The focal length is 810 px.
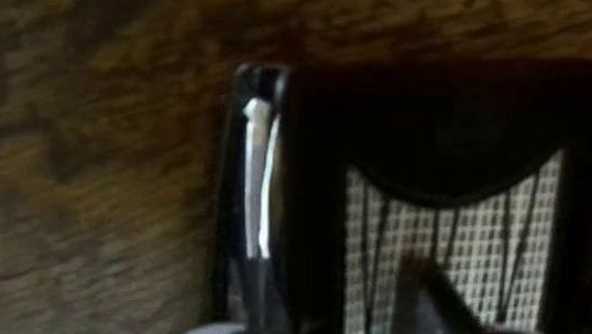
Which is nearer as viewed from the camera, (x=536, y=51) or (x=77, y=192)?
(x=77, y=192)

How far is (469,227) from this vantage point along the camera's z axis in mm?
168

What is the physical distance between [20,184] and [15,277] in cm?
2.1

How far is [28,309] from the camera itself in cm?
17.5

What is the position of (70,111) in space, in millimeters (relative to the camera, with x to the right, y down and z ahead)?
(-47, -12, 167)

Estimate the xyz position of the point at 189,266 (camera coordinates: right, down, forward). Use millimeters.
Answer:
(-25, 23, 184)

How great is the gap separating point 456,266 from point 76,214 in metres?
0.081

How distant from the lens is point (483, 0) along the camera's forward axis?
19.1 cm

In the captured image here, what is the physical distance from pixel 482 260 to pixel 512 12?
59 mm

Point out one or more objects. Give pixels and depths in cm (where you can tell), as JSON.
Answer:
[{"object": "wallet", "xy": [452, 179], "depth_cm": 16.5}, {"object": "pale mesh window", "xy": [497, 234]}]

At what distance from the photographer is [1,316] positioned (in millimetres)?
173

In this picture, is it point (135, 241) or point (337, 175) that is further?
point (135, 241)

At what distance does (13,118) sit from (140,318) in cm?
5.4

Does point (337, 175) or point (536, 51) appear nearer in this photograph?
point (337, 175)

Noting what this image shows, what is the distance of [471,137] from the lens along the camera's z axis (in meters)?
0.165

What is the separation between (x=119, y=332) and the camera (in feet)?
0.600

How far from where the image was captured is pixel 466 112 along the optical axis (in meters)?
0.163

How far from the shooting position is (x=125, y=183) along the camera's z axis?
0.175 m
